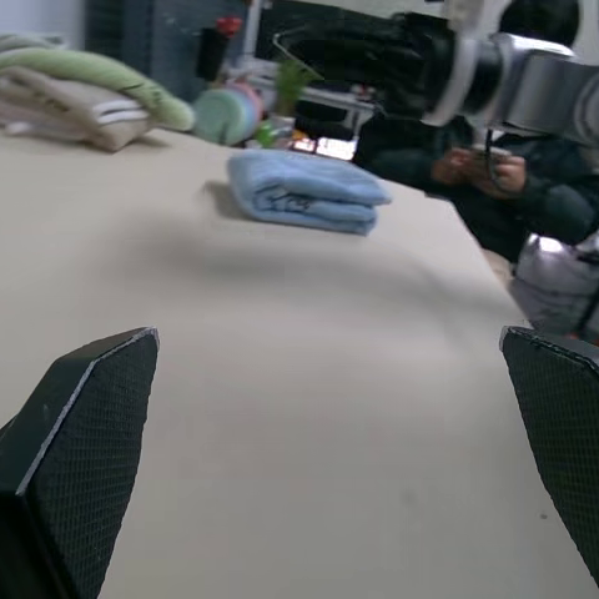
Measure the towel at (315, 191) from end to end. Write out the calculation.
Physical size ≈ 15.6 cm
Edges: (230, 179), (388, 202)
Size in pixels = √((388 - 230)² + (202 - 179)²) = 160 px
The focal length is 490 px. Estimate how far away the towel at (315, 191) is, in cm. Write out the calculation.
Depth = focal length · physical size / size in pixels = 490 · 15.6 / 160 = 47.8 cm
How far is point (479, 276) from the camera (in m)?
0.45
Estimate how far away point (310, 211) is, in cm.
47.2
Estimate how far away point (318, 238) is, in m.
0.45
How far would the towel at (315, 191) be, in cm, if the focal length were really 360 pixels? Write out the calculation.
Depth = focal length · physical size / size in pixels = 360 · 15.6 / 160 = 35.1 cm
